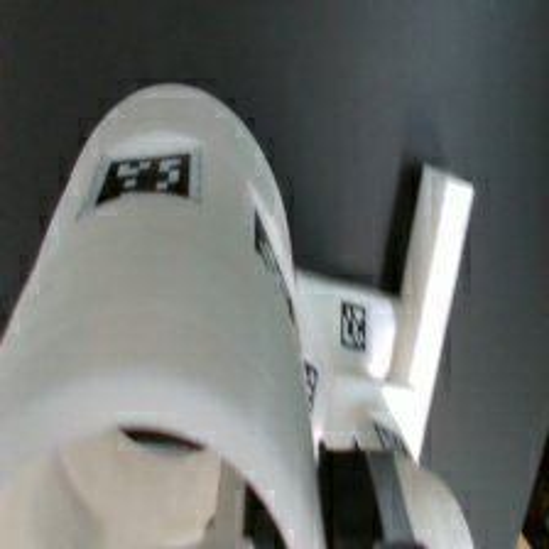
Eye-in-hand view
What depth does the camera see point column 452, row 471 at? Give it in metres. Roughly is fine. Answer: 0.35 metres or so.
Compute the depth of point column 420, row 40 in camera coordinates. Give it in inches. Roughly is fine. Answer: Roughly 11 inches from the viewpoint.
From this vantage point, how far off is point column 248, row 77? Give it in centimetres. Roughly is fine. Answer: Point column 248, row 77 sits about 26 centimetres away.
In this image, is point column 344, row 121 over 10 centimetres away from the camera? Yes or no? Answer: yes
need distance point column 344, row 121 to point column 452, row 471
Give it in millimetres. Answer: Close to 207 millimetres.
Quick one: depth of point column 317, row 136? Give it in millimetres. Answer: I'd estimate 271 millimetres.
